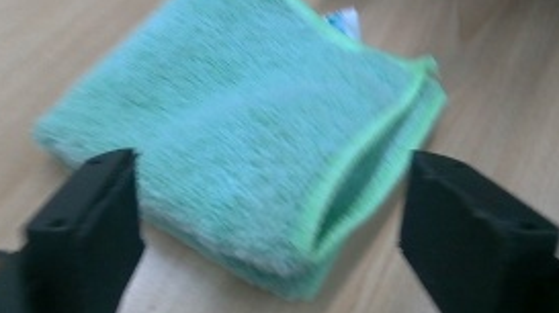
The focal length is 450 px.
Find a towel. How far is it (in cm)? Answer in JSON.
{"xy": [271, 117], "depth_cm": 18.8}
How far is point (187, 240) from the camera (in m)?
0.174
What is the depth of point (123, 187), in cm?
9.0
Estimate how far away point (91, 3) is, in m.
0.225
